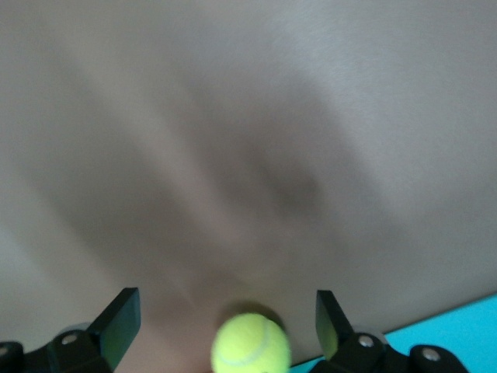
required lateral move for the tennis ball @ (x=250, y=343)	right
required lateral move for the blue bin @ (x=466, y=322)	right
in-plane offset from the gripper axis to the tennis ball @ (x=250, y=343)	0.5 in to the right, 3.0 in down
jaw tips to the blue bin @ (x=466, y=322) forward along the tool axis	3.2 in
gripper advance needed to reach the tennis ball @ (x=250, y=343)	2.8 in
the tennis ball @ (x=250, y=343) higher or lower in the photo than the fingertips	lower
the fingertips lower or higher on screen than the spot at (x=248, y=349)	higher
